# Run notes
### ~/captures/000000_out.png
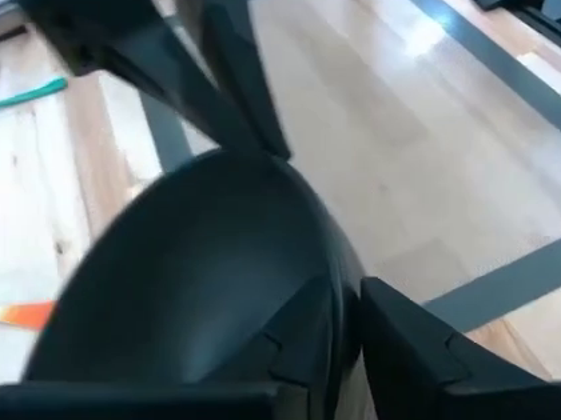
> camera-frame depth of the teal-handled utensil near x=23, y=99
0.443 metres
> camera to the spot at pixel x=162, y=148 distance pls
0.368 metres
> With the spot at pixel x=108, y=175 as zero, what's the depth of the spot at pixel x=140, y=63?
-0.215 metres
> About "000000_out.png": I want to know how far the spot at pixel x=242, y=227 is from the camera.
0.182 metres
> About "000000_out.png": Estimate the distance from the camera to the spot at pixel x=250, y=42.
0.154 metres
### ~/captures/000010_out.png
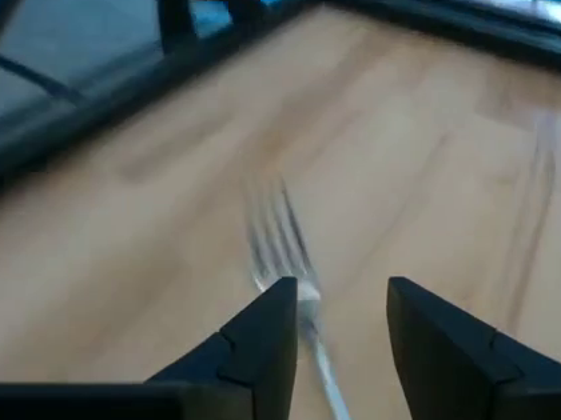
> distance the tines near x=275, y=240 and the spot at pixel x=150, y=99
0.153 metres
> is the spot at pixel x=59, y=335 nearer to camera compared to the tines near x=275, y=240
yes
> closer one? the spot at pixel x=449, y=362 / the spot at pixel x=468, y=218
the spot at pixel x=449, y=362
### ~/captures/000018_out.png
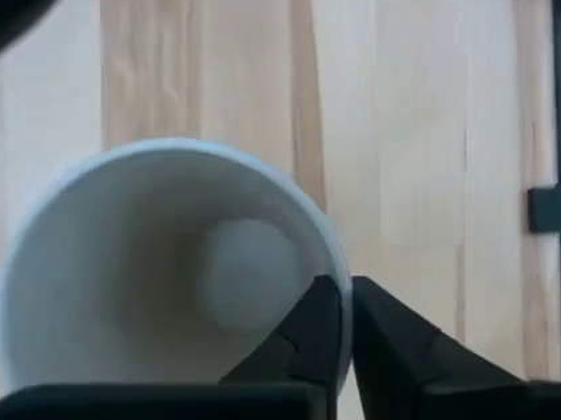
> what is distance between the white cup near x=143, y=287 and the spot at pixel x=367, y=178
0.131 metres
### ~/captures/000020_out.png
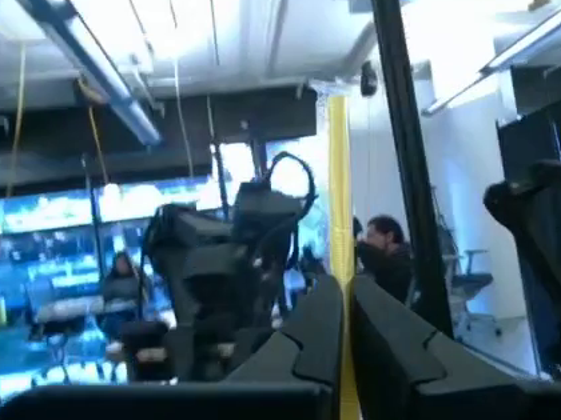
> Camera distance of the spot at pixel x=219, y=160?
4.568 metres
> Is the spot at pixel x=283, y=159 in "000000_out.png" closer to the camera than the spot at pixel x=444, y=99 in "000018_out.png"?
yes
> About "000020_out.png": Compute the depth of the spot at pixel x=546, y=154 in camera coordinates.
2.365 metres
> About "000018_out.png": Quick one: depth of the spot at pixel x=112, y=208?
0.119 metres
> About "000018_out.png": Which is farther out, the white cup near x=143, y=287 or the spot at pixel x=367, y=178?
the spot at pixel x=367, y=178
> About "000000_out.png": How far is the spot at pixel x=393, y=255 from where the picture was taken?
0.273 metres
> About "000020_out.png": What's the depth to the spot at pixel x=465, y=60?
3.766 metres
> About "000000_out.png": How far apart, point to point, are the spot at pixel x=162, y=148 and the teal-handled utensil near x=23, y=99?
0.182 metres
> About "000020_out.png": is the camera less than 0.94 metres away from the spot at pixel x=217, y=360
yes
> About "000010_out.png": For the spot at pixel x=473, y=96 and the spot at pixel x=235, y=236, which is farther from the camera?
the spot at pixel x=473, y=96
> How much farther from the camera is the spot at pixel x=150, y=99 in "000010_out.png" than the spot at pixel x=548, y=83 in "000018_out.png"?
0.058 metres
